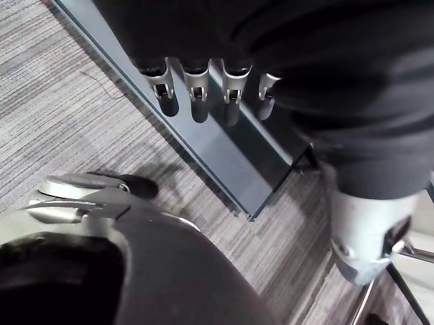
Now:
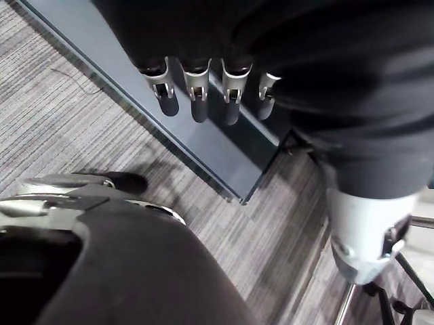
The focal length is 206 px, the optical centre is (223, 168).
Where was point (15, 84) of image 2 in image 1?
[45, 83]
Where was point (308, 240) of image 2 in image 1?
[313, 263]
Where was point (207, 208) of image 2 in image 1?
[213, 219]
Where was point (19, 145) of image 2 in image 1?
[41, 141]
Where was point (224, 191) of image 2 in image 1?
[232, 205]
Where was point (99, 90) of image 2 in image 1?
[122, 95]
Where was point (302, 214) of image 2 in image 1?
[308, 235]
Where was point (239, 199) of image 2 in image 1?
[246, 214]
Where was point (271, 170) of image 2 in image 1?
[281, 188]
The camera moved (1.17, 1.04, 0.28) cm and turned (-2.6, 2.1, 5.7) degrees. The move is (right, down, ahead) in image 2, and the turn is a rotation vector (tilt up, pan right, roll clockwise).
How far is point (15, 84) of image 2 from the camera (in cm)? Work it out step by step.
In image 1: (45, 83)
Lens distortion: small
Without the rotation = (45, 83) rotated by (2.6, -2.1, -5.7) degrees = (19, 88)
Parallax in x = 19 - 15 = 4 px, too small to triangulate
Depth by eye ≈ 47.7 cm
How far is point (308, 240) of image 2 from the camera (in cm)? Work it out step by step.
In image 1: (313, 263)
Lens distortion: small
Without the rotation = (313, 263) rotated by (2.6, -2.1, -5.7) degrees = (311, 242)
Parallax in x = 311 - 308 = 3 px, too small to triangulate
Depth by eye ≈ 81.4 cm
